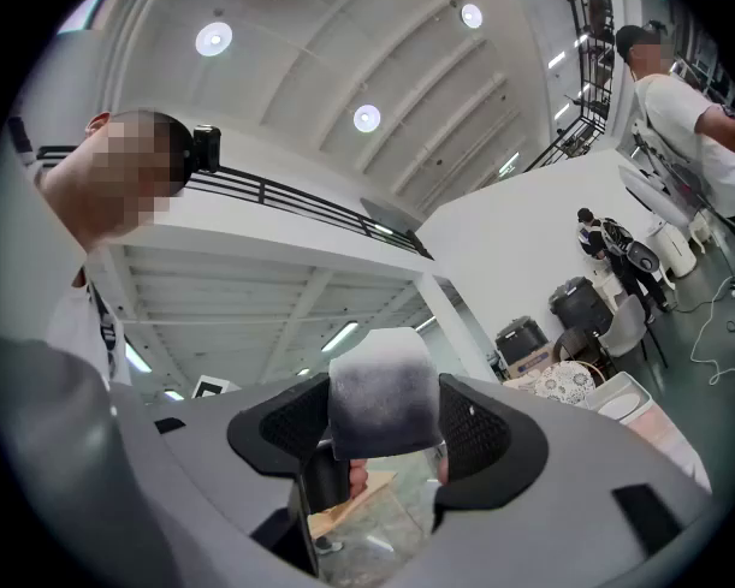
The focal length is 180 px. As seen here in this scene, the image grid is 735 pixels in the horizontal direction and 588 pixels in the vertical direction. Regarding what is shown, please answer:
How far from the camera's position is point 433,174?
522.9 cm

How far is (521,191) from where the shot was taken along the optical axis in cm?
215.6

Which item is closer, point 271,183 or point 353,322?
point 271,183

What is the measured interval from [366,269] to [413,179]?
197.31 inches

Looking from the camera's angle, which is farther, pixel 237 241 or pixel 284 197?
pixel 284 197

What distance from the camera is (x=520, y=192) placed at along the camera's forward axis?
2176 mm

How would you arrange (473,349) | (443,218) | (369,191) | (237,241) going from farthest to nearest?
(369,191), (443,218), (473,349), (237,241)

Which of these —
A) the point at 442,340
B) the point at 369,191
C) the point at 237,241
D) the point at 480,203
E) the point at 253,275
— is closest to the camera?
the point at 237,241

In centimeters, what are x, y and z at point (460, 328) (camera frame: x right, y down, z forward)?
(118.4, 45.7, 215.0)

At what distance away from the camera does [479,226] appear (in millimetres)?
2730

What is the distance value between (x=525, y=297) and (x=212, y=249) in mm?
3637

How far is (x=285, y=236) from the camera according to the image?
128.3cm

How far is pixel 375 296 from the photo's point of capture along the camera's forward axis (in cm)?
310.2

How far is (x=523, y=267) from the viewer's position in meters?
2.215

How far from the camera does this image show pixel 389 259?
204.9 cm

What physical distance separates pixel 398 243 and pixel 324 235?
2.022m

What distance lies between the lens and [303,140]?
10.967 ft

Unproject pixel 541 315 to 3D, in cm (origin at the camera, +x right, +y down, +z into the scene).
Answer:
(254.7, 34.4, 200.5)

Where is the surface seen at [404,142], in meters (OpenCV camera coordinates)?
(1.004, -4.302, 4.156)

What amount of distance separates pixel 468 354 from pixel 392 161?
17.541 feet

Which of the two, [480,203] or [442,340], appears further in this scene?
[442,340]

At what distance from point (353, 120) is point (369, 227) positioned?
3.136 m

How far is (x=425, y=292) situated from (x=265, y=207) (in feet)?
7.138
